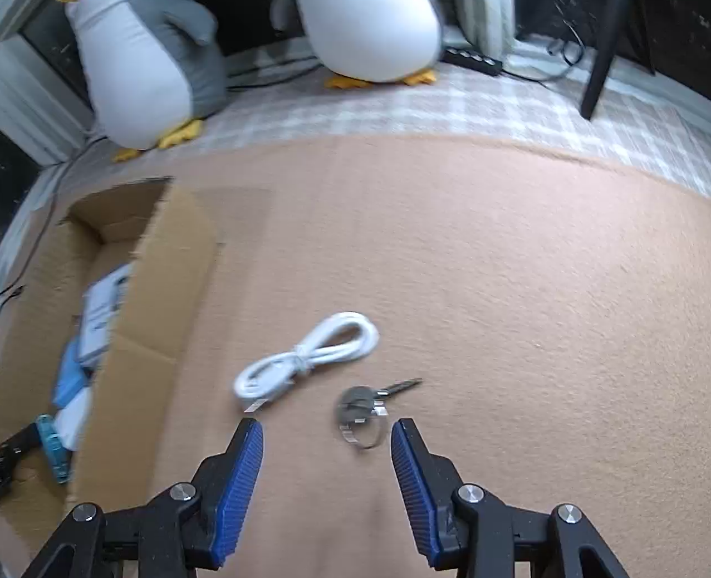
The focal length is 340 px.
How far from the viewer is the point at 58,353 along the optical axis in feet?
0.735

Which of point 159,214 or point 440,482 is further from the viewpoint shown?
point 159,214

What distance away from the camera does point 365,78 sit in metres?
0.281

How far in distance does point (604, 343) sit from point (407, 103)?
0.786 feet

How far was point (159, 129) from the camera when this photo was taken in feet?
1.047

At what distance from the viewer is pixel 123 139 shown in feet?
1.065

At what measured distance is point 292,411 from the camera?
169mm

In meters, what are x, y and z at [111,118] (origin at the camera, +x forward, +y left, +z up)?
(0.296, 0.279, 0.218)

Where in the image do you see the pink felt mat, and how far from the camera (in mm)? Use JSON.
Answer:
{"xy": [519, 287], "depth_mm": 174}

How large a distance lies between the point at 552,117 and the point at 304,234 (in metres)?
0.233

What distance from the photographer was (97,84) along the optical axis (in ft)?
0.866

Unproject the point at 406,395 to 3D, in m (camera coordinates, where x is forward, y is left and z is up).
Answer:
(0.161, -0.026, -0.051)

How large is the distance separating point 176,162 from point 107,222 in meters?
0.100

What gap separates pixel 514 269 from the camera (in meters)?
0.179

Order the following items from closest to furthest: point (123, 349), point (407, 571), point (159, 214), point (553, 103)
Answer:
point (407, 571)
point (123, 349)
point (159, 214)
point (553, 103)

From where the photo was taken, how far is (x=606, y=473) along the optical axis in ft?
0.390

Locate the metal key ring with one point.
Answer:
[360, 412]

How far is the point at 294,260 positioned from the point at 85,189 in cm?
40.7

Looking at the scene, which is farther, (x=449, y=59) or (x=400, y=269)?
(x=449, y=59)
